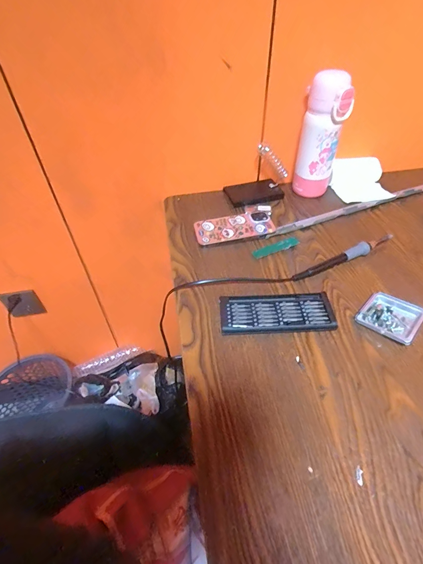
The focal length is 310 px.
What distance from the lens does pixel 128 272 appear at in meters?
0.918

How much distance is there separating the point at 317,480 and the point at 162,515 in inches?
9.77

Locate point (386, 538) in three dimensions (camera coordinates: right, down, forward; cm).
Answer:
(15.3, 22.4, 27.0)

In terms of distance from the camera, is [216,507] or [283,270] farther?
[283,270]

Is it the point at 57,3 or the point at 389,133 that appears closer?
the point at 57,3

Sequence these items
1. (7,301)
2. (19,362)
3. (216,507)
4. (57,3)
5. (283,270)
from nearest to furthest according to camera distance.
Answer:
(57,3) < (216,507) < (283,270) < (7,301) < (19,362)

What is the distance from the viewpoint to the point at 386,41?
59.1 cm

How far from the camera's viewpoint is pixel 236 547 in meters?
0.267

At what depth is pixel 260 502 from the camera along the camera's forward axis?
0.290 meters

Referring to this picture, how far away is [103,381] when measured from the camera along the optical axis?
0.955 metres

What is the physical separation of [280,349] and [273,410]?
8.2 centimetres

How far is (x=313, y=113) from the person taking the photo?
533mm

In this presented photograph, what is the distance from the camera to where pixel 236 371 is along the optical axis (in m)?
0.381

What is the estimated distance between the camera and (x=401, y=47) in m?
0.602

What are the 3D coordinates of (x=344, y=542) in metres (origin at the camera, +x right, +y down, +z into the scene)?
(0.115, 0.227, 0.269)

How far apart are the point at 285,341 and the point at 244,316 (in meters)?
0.062

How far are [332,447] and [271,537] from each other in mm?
103

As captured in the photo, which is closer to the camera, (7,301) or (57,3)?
(57,3)

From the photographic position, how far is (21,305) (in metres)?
0.837

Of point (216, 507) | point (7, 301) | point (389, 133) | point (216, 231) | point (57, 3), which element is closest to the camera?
point (57, 3)

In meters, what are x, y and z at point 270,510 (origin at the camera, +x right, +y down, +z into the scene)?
(0.054, 0.211, 0.286)

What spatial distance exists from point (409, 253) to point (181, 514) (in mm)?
527

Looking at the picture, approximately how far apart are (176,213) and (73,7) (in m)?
0.370
